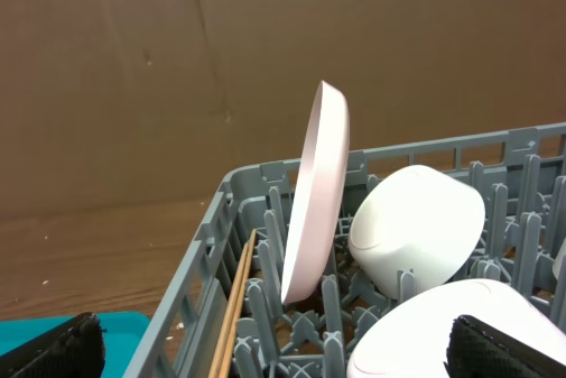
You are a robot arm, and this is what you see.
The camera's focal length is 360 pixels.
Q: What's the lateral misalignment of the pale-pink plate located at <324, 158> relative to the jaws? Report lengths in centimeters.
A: right by 2.9 centimeters
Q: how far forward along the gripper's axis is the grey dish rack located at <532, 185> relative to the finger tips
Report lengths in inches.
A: roughly 10.8 inches
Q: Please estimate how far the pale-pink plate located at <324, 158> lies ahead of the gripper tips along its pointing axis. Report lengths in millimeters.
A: roughly 141 millimeters
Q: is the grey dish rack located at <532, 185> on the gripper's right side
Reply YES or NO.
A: YES
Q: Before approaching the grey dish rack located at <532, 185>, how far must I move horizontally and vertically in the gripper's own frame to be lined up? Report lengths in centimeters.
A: right by 26.3 centimeters and down by 6.9 centimeters
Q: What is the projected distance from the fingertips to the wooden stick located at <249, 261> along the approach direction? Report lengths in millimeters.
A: roughly 267 millimeters
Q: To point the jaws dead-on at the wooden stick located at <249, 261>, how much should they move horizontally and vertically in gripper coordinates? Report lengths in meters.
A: left by 0.030 meters and down by 0.159 meters
